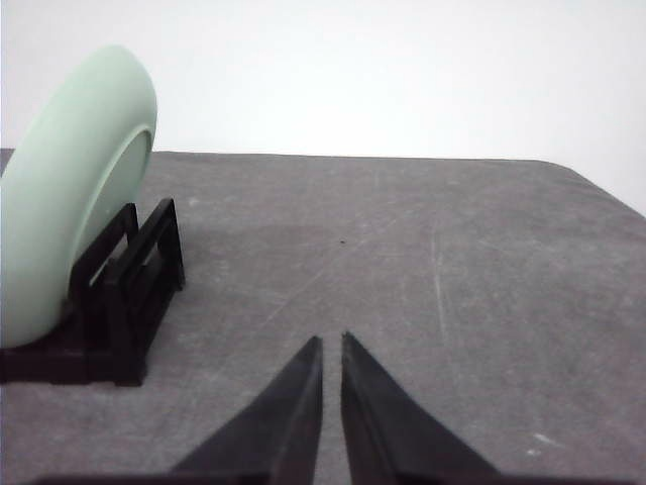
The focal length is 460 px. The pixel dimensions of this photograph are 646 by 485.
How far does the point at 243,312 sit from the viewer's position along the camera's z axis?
357 millimetres

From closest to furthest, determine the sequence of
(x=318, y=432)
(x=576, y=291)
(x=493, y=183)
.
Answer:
(x=318, y=432), (x=576, y=291), (x=493, y=183)

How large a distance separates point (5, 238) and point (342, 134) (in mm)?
555

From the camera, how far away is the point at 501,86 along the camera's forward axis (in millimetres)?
688

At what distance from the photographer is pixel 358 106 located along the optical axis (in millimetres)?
691

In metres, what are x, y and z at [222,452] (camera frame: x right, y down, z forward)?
(-0.017, 0.033, 0.072)

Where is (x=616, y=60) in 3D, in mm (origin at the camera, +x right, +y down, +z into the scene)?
(421, -268, 677)

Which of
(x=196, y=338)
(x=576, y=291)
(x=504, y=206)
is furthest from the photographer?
(x=504, y=206)

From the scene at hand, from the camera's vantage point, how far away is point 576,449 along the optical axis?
0.260 m

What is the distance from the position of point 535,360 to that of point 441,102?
0.474 metres

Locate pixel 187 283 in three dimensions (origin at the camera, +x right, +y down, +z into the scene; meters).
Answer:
(-0.123, 0.036, 0.390)

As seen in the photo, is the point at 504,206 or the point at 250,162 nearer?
the point at 504,206

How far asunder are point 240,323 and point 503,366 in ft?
0.626

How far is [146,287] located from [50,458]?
11.0cm

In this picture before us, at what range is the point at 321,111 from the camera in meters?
0.691

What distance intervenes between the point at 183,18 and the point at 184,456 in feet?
1.891

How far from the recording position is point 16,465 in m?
0.234

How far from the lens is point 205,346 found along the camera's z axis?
322 millimetres

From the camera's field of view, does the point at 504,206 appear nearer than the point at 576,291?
No

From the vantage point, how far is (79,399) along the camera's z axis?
0.904ft

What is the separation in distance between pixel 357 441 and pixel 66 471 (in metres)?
0.215

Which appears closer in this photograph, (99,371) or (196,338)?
(99,371)

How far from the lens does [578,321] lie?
36.7cm
